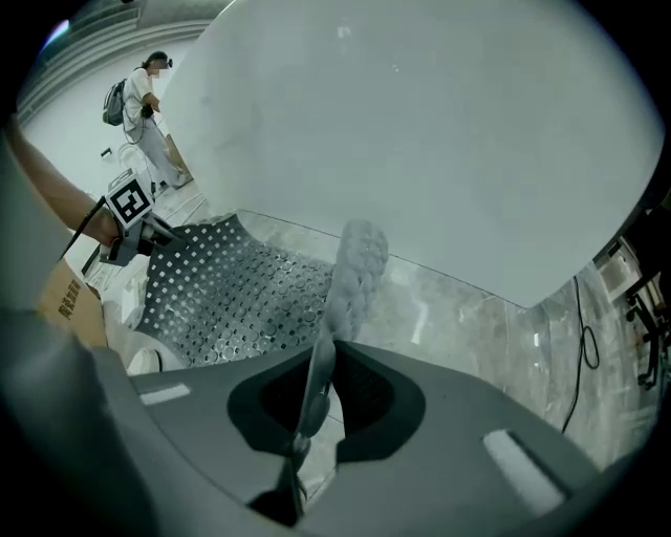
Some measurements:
The range from the camera to the point at (475, 340) is 25.0 cm.
